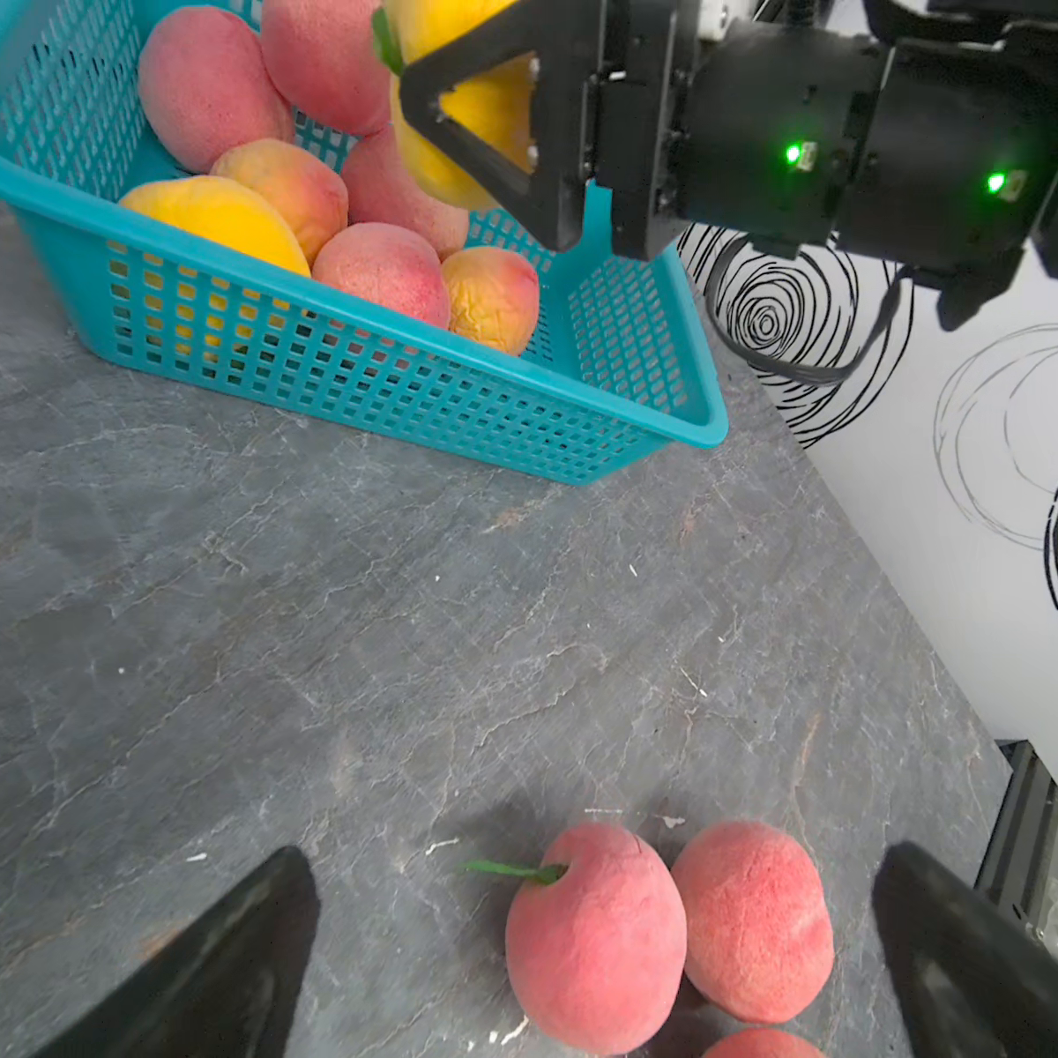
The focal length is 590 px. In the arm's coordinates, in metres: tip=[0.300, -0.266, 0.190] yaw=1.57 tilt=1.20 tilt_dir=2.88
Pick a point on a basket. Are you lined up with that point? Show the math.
Basket: at (392, 384)
Where the gripper would land, going straight down: (314, 950)
Gap right in the picture ~ -0.035 m, ignoring height (the point only appears right of the landing spot because of the viewpoint)
Gap up in the picture ~ 0.217 m
Picture right, in the arm's axes = (cos(yaw), sin(yaw)) = (cos(1.57), sin(1.57)) = (0.001, 1.000)
Picture up, in the arm's axes = (-sin(yaw), cos(yaw)) = (-1.000, 0.001)
Move = gap right * picture right + gap up * picture up = -0.035 * (0.001, 1.000) + 0.217 * (-1.000, 0.001) = (-0.217, -0.035) m
Target = tip + move = (0.300, -0.266) + (-0.217, -0.035) = (0.083, -0.301) m
Length of the move = sqrt((-0.217)**2 + (-0.035)**2) = 0.220 m
Lined up (within 0.02 m)? 0.220 >= 0.02, so no
